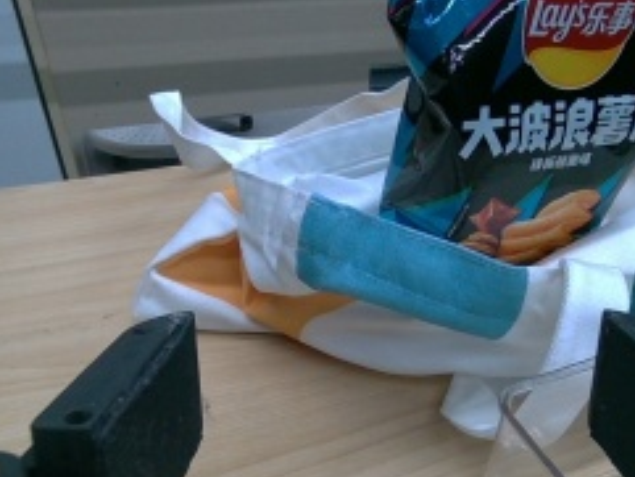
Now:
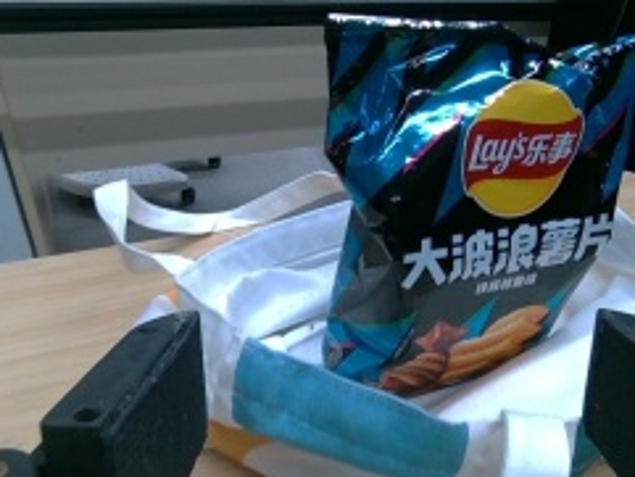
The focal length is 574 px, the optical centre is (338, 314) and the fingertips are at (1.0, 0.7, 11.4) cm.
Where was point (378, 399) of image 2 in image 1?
[439, 246]
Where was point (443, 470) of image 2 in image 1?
[502, 318]
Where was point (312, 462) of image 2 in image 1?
[369, 328]
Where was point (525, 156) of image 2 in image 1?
[585, 25]
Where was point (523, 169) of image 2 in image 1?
[582, 39]
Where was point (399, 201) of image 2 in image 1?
[459, 65]
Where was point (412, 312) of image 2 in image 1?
[467, 185]
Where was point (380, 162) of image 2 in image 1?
[444, 22]
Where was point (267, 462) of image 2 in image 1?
[324, 335]
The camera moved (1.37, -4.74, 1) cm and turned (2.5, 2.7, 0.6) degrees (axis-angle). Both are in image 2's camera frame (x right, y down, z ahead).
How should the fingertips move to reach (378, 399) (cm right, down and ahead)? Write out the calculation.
In image 1: (439, 246)
Lens distortion: small
With the camera's turn undone = (439, 246) rotated by (-2.5, -2.7, -0.6) degrees = (410, 271)
Disparity in y = 271 - 399 = -128 px
Pixels from centre = 271 - 314 = -43 px
Depth = (focal length * move down - pixels from centre * move ahead) / disparity = (574 * (-4.74) - (-43) * 1) / (-128) = (-2720.76 - (-43)) / (-128) = -2677.76 / (-128) = 20.9 cm
Right of the camera = (x - centre x) * depth / focal length = (378 - 338) * 20.9 / 574 = 1.5 cm
Down from the camera = (y - centre y) * depth / focal length = (399 - 314) * 20.9 / 574 = 3.1 cm
Offset = (right, down, depth) - fingertips = (1.5, 3.1, 20.9) - (1.0, 0.7, 11.4) = (0.5, 2.4, 9.5) cm
If I closed now, would that point be between the fingertips? no
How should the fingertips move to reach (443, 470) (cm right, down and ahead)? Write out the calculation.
In image 1: (502, 318)
Lens distortion: small
With the camera's turn undone = (502, 318) rotated by (-2.5, -2.7, -0.6) degrees = (473, 341)
Disparity in y = 341 - 470 = -129 px
Pixels from centre = 341 - 314 = 27 px
Depth = (focal length * move down - pixels from centre * move ahead) / disparity = (574 * (-4.74) - 27 * 1) / (-129) = (-2720.76 - 27) / (-129) = -2747.76 / (-129) = 21.3 cm
Right of the camera = (x - centre x) * depth / focal length = (443 - 338) * 21.3 / 574 = 3.9 cm
Down from the camera = (y - centre y) * depth / focal length = (470 - 314) * 21.3 / 574 = 5.8 cm
Offset = (right, down, depth) - fingertips = (3.9, 5.8, 21.3) - (1.0, 0.7, 11.4) = (2.9, 5.1, 9.9) cm
If I closed now, would that point be between the fingertips? no
